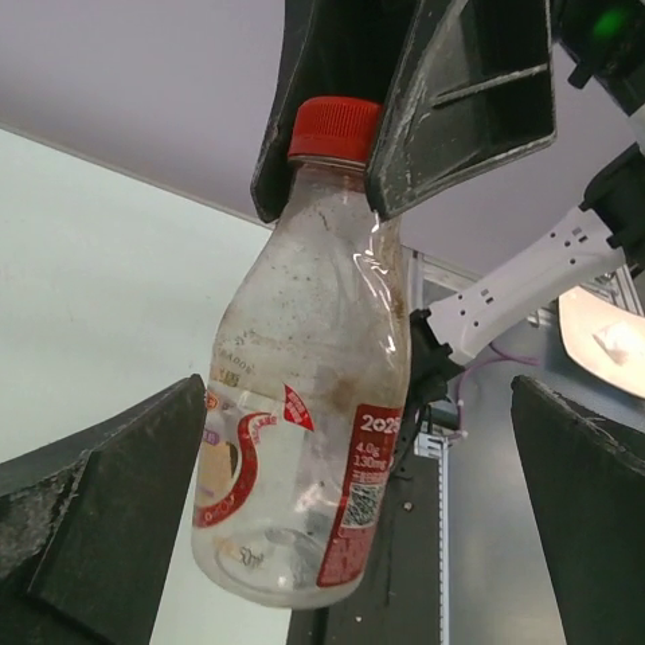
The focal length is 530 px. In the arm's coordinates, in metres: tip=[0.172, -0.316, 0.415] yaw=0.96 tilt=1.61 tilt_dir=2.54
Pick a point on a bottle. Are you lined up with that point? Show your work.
Bottle: pixel (311, 356)
Spot straight below the gripper: (354, 389)
Error right in the picture: about -0.012 m
Error up in the picture: about 0.011 m
Picture right, in the arm's axes = (cos(yaw), sin(yaw)) = (cos(0.96), sin(0.96)) = (0.574, 0.819)
Picture up, in the arm's axes = (-sin(yaw), cos(yaw)) = (-0.819, 0.574)
Move = error right * picture right + error up * picture up = -0.012 * (0.574, 0.819) + 0.011 * (-0.819, 0.574) = (-0.016, -0.004) m
Target = tip + move = (0.172, -0.316) + (-0.016, -0.004) = (0.156, -0.320) m
Length of the move = sqrt((-0.016)^2 + (-0.004)^2) = 0.016 m
Lined up (within 0.02 m)? 0.016 < 0.02, so yes
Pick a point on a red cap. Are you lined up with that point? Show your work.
Red cap: pixel (335, 126)
Spot straight below the gripper: (354, 389)
Error right in the picture: about -0.022 m
Error up in the picture: about 0.058 m
Picture right, in the arm's axes = (cos(yaw), sin(yaw)) = (cos(0.96), sin(0.96)) = (0.574, 0.819)
Picture up, in the arm's axes = (-sin(yaw), cos(yaw)) = (-0.819, 0.574)
Move = error right * picture right + error up * picture up = -0.022 * (0.574, 0.819) + 0.058 * (-0.819, 0.574) = (-0.060, 0.015) m
Target = tip + move = (0.172, -0.316) + (-0.060, 0.015) = (0.112, -0.301) m
Length of the move = sqrt((-0.060)^2 + 0.015^2) = 0.062 m
Lined up (within 0.02 m)? 0.062 >= 0.02, so no
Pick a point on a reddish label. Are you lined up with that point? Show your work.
Reddish label: pixel (374, 433)
Spot straight below the gripper: (354, 389)
Error right in the picture: about 0.010 m
Error up in the picture: about -0.008 m
Picture right, in the arm's axes = (cos(yaw), sin(yaw)) = (cos(0.96), sin(0.96)) = (0.574, 0.819)
Picture up, in the arm's axes = (-sin(yaw), cos(yaw)) = (-0.819, 0.574)
Move = error right * picture right + error up * picture up = 0.010 * (0.574, 0.819) + (-0.008) * (-0.819, 0.574) = (0.012, 0.004) m
Target = tip + move = (0.172, -0.316) + (0.012, 0.004) = (0.184, -0.312) m
Length of the move = sqrt(0.012^2 + 0.004^2) = 0.013 m
Lined up (within 0.02 m)? 0.013 < 0.02, so yes
